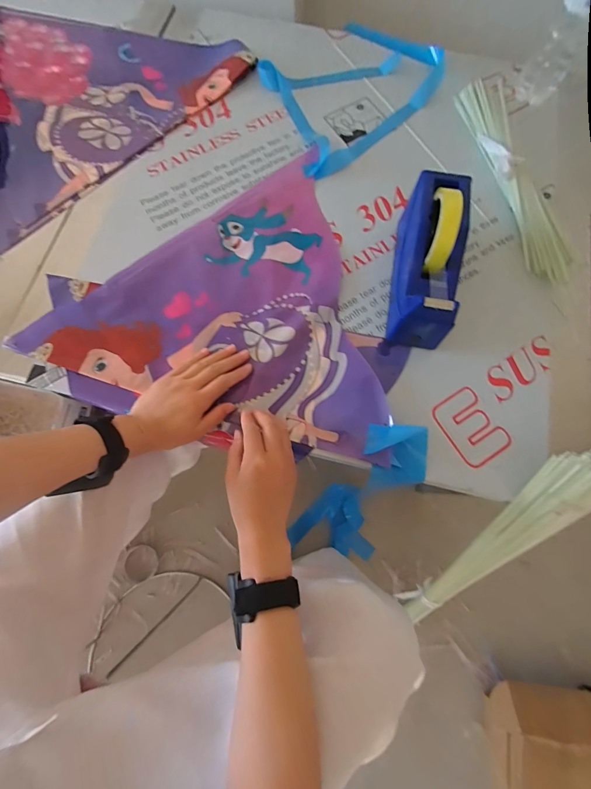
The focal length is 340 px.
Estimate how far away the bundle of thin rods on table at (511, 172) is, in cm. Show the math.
Edges: (475, 80), (552, 282)
Actual size ≈ 34.2 cm
Apparent size = √((552 − 475)² + (282 − 80)²) = 216 px
Distance = focal length × actual size / apparent size = 340 × 34.2 / 216 = 53.8 cm
